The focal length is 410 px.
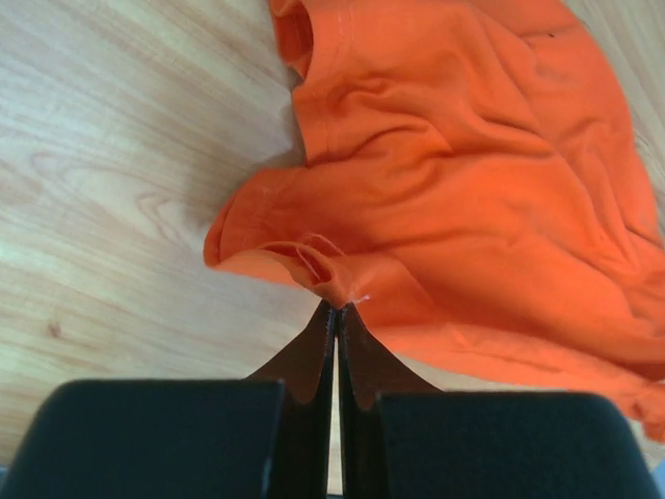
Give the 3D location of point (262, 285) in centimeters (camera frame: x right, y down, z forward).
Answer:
(-4.4, 1.9, 23.4)

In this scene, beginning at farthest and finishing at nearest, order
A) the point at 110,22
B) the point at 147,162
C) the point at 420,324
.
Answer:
the point at 420,324 > the point at 147,162 > the point at 110,22

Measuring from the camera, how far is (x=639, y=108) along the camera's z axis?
299 mm

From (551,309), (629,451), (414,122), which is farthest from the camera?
(551,309)

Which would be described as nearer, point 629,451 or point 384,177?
point 629,451

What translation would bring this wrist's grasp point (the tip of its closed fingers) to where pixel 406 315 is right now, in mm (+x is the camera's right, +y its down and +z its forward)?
(43, 19, 105)

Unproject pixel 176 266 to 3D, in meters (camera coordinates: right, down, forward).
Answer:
(-0.085, 0.007, 0.209)

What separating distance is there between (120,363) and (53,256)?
69 mm

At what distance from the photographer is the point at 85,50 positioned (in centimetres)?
15.9

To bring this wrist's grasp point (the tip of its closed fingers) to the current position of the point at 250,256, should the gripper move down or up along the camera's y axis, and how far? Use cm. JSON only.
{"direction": "up", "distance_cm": 1.9}

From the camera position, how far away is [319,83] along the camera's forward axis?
0.190 metres

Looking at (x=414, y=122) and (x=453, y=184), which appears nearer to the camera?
(x=414, y=122)

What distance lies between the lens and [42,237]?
0.179 meters

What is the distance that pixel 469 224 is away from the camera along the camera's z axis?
260 mm

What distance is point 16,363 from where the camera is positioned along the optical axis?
0.197 meters

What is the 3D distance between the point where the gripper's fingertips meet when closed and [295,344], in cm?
5.2

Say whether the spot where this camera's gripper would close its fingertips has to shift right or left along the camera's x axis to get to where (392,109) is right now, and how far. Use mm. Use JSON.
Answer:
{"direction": "right", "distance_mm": 28}

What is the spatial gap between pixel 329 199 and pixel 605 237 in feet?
0.790

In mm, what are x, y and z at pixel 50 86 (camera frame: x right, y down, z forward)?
(-115, -66, 159)

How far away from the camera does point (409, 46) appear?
0.191 metres

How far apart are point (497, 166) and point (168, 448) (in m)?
0.248

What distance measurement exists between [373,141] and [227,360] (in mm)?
153

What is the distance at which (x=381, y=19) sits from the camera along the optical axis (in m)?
0.176

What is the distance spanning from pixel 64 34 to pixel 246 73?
0.070 metres

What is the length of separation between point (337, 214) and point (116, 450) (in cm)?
19.2

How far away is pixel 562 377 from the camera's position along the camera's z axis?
0.349 meters

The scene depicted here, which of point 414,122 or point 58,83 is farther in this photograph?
point 414,122
